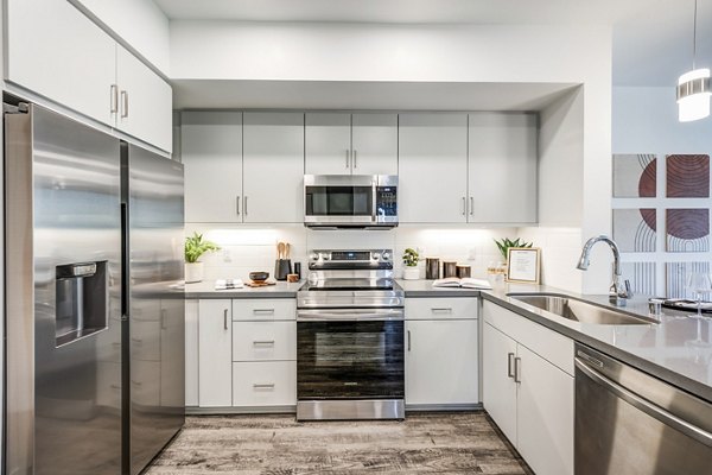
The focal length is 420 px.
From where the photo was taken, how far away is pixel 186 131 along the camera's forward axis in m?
3.12

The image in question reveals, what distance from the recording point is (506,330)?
245 centimetres

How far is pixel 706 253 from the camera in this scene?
3.49 metres

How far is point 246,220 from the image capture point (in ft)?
10.3

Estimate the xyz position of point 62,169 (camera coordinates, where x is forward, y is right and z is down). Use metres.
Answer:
(1.49, -1.04, -0.24)

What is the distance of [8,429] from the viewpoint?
4.43 feet

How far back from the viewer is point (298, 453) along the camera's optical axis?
2424 millimetres

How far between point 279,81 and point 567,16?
1.78 m

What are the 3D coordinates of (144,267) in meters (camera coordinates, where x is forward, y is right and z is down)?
(2.10, -1.06, 0.15)

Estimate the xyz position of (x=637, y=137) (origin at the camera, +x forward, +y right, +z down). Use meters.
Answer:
(3.54, 2.38, -0.85)

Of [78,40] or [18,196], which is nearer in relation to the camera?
[18,196]

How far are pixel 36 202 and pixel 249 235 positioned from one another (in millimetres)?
2111

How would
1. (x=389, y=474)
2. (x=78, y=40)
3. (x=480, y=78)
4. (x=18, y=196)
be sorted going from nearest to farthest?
(x=18, y=196) → (x=78, y=40) → (x=389, y=474) → (x=480, y=78)

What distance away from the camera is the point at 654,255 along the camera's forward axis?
3.50m

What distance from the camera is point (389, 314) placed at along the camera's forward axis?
2.82 m

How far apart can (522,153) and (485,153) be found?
285 mm

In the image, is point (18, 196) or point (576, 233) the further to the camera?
point (576, 233)

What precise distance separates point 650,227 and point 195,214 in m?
3.68

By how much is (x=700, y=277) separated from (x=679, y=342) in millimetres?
583

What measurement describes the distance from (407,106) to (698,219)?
8.64ft

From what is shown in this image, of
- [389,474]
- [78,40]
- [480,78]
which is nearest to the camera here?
[78,40]

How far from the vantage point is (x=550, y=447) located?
1.92 m
